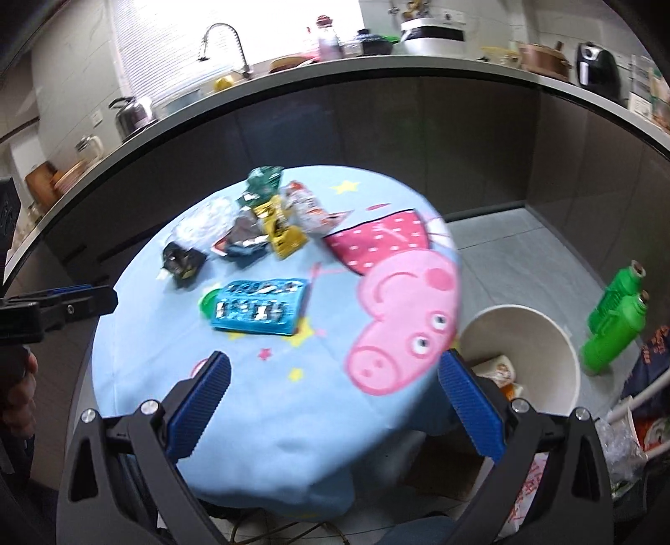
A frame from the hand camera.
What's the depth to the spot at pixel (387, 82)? 70.1 centimeters.
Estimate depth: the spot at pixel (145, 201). 82.2 centimeters.
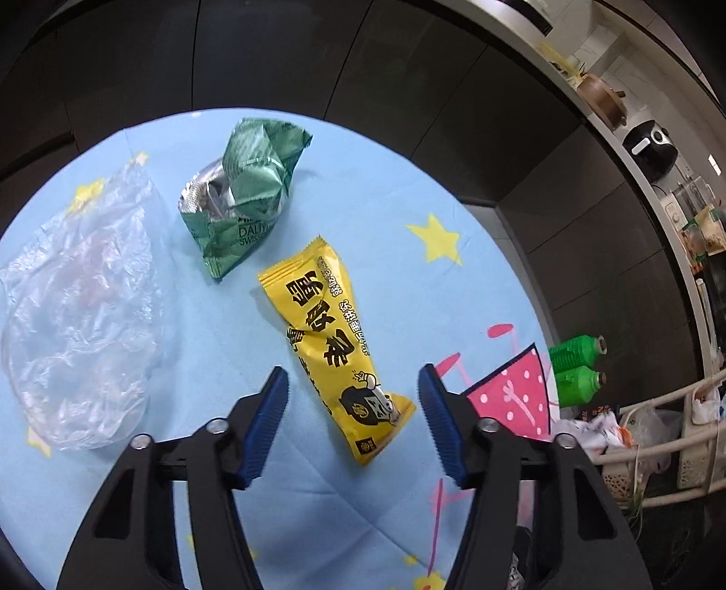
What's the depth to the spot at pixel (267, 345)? 14.4 centimeters.
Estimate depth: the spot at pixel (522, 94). 59.0 centimeters.
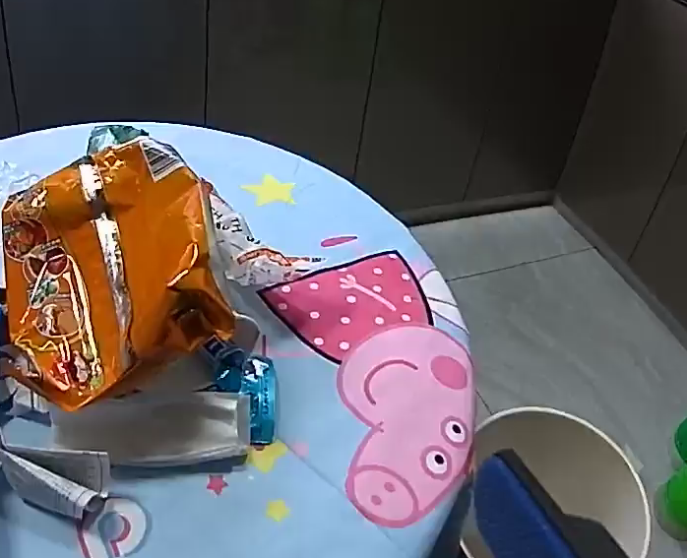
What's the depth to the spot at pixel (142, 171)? 35.0 centimeters.
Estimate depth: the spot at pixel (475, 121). 138.0 centimeters.
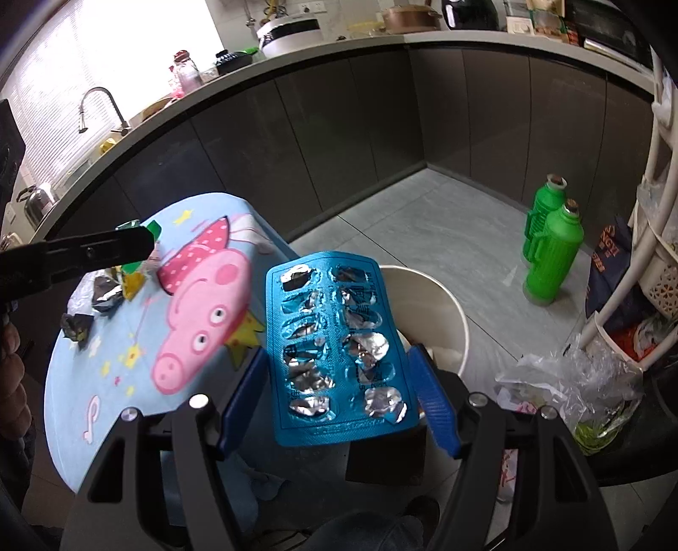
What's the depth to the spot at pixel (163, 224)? 40.6 centimeters.
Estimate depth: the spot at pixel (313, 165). 103.3 centimeters.
